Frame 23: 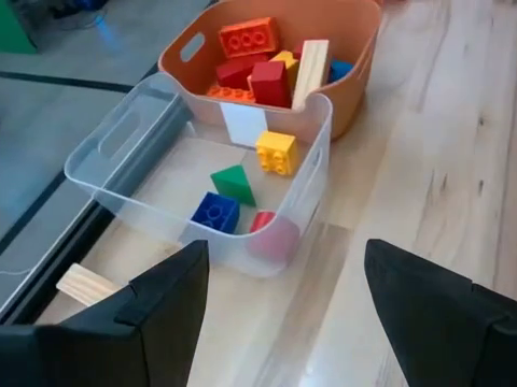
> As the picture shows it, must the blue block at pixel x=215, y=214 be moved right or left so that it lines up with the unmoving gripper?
right
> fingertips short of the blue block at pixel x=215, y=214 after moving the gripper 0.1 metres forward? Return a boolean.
True
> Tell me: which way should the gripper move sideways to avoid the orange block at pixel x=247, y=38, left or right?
right
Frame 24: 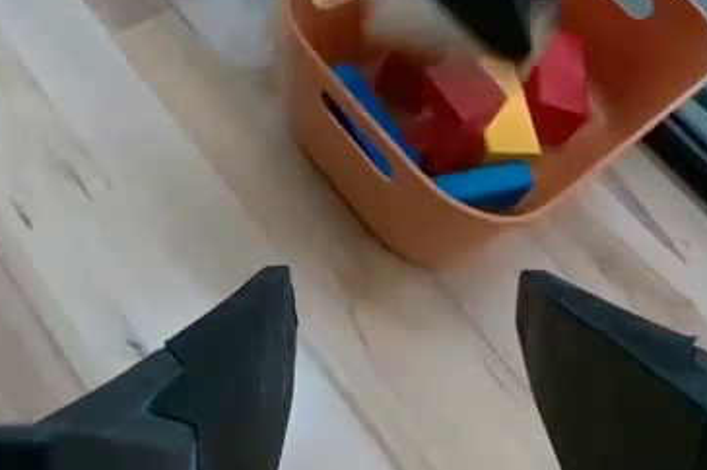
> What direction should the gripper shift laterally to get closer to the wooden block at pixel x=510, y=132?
right
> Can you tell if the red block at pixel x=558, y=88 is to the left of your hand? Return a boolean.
False
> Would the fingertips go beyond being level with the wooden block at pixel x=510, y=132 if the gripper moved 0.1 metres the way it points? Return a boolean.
False
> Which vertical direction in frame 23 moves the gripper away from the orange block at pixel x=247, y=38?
down
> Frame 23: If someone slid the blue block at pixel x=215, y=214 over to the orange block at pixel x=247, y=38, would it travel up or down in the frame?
up
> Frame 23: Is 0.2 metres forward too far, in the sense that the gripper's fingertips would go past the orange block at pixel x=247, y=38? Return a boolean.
False
